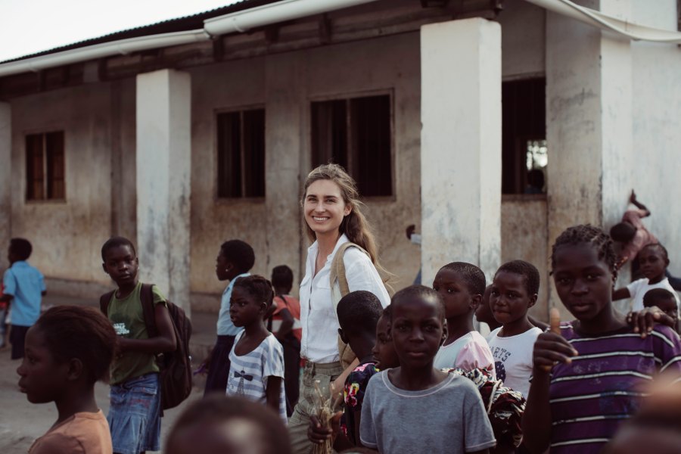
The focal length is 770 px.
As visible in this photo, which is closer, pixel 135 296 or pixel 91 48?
pixel 135 296

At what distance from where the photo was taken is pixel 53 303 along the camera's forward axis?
1234 cm

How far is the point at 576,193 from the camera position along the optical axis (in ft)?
24.8

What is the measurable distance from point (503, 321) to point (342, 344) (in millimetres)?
719

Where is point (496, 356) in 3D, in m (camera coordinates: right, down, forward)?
(0.68, 0.56, 3.32)

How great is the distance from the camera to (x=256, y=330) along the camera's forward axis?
4082 millimetres

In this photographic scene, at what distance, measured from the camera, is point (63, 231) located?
13328 mm

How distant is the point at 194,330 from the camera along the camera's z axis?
30.6 ft

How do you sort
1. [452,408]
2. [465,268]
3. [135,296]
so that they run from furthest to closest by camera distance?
[135,296]
[465,268]
[452,408]

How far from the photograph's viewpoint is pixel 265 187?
1037cm

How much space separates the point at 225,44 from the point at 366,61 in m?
1.72

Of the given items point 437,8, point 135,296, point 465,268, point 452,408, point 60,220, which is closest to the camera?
point 452,408

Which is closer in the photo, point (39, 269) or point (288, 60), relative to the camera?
point (288, 60)

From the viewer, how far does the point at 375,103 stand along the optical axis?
938 centimetres

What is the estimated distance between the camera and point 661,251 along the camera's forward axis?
5984mm

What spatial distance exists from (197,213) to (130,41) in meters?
3.10

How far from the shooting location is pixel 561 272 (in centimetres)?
222

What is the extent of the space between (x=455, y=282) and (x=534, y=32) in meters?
5.44

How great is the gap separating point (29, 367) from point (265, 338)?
5.68 ft

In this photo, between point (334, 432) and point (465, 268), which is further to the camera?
point (465, 268)

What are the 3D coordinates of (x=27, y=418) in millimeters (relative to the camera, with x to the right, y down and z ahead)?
(-2688, 1641, 6578)

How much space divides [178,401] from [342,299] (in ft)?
4.38

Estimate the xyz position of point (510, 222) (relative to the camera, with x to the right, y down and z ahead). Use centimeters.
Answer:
(183, -5, 825)
